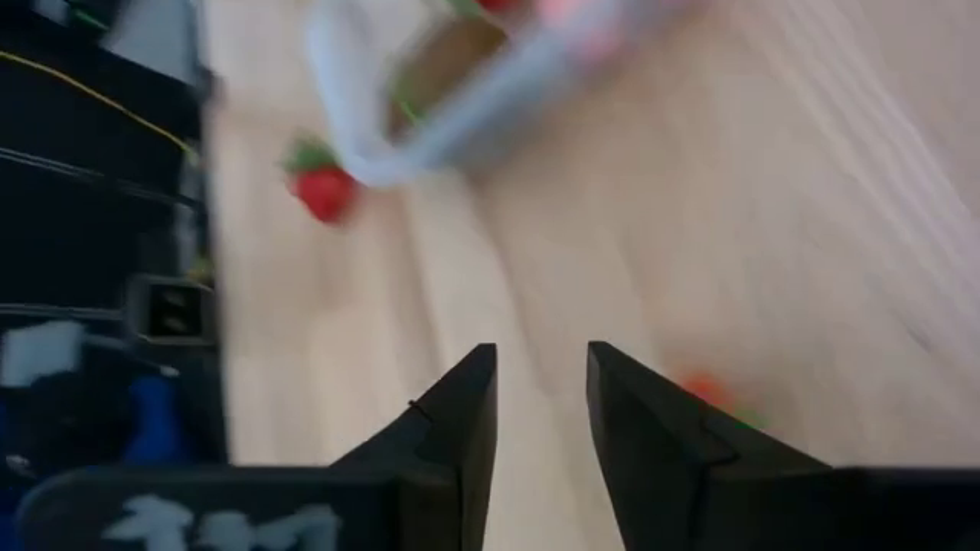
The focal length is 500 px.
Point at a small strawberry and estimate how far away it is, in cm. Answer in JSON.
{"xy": [325, 185], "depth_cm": 26.6}
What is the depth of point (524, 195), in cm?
21.6
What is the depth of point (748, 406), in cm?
15.6
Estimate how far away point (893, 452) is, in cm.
13.5
